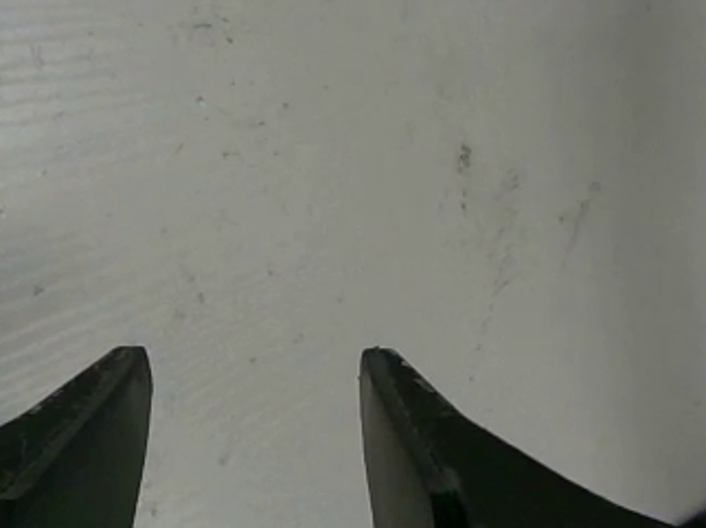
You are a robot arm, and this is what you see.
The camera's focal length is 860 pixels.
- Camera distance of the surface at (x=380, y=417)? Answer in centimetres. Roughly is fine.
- 13 cm
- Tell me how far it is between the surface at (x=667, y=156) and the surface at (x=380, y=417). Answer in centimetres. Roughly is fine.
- 36 cm
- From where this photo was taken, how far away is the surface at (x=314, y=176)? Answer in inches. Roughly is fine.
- 10 in
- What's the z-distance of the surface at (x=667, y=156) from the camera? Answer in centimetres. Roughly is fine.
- 44 cm
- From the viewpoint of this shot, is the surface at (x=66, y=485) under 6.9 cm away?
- no
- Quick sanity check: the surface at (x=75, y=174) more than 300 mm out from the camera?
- no
